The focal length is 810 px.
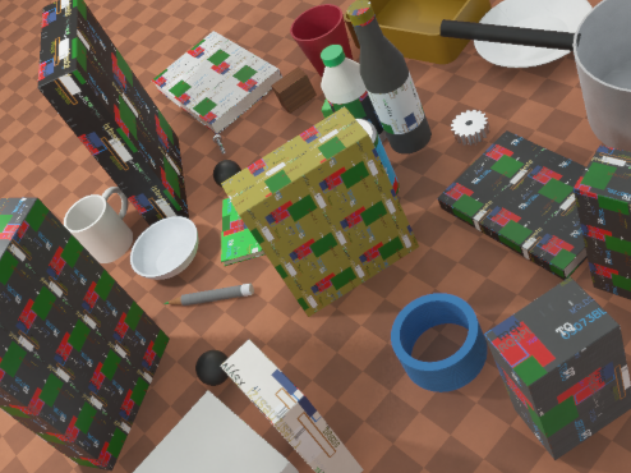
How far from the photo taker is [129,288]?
115.9cm

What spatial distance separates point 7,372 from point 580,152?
2.335 feet

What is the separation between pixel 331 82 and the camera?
107.8 centimetres

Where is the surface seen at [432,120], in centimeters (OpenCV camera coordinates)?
(16.5, -16.3, 114.5)

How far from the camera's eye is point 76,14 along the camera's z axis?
107.6cm

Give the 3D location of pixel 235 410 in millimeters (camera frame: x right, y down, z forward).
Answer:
(-94, 205, 967)

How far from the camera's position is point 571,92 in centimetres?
108.2

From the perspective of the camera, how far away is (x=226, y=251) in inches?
44.05

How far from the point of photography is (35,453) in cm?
103.8

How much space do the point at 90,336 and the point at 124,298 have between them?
71 millimetres

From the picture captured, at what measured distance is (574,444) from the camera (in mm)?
793

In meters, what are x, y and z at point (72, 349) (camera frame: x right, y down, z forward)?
(-0.271, 0.126, 0.913)

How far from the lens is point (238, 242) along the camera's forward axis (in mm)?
1121

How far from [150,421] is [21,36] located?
1.107 metres

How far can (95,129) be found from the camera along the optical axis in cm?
105.5
